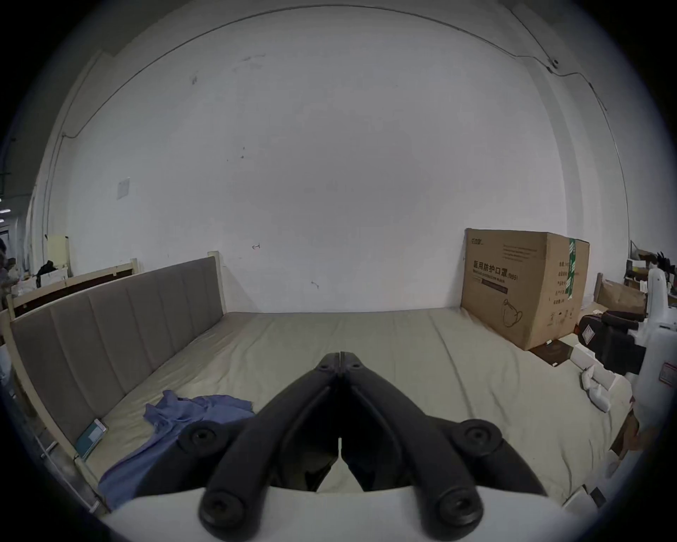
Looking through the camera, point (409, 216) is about 103.9cm away.
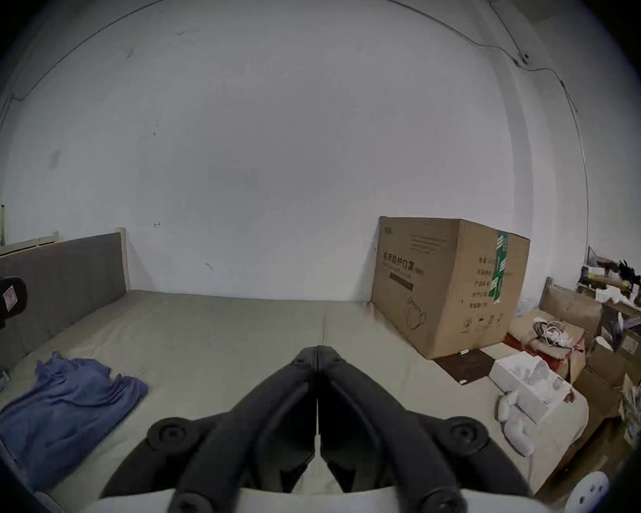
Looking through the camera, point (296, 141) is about 97.5cm away.
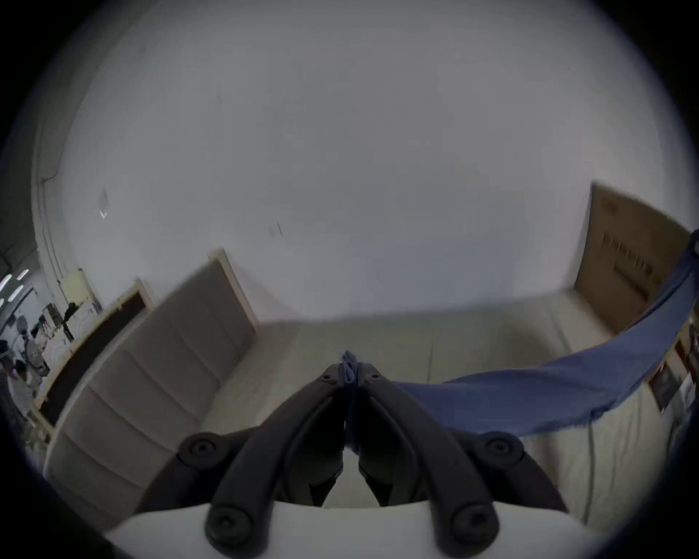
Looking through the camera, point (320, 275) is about 71.5cm away.
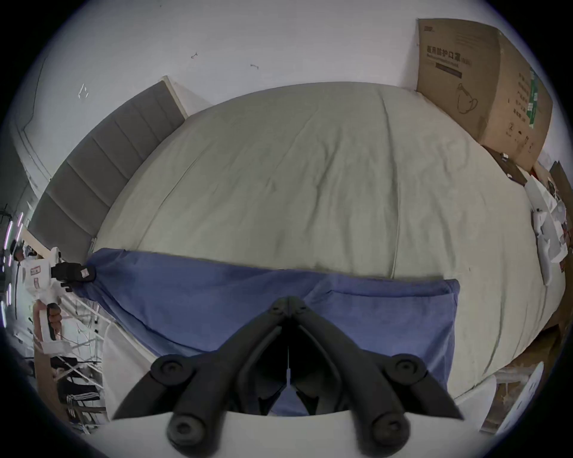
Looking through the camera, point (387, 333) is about 13.1cm away.
